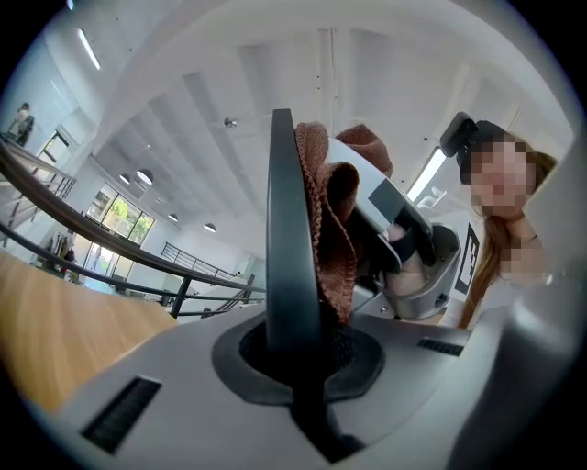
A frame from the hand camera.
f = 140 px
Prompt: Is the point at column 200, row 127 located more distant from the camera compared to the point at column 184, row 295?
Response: yes

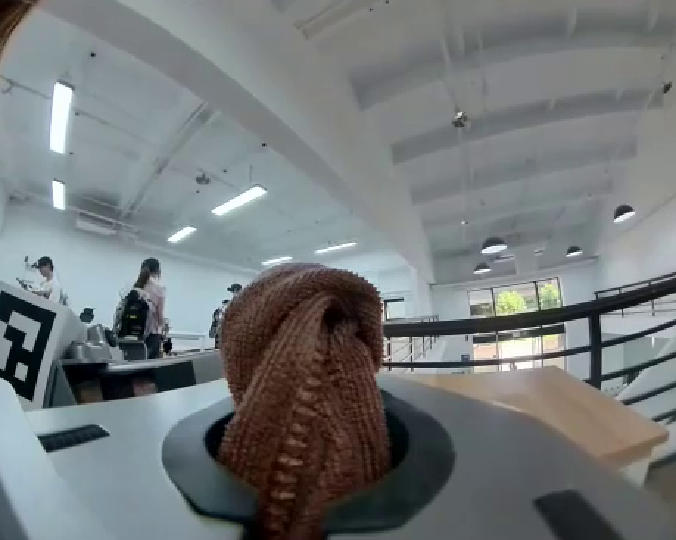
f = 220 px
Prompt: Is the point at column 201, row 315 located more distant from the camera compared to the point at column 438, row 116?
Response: yes

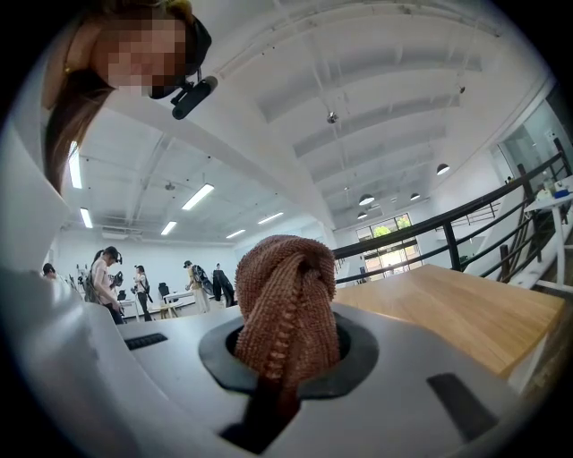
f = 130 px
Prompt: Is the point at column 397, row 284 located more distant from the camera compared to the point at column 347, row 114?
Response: no

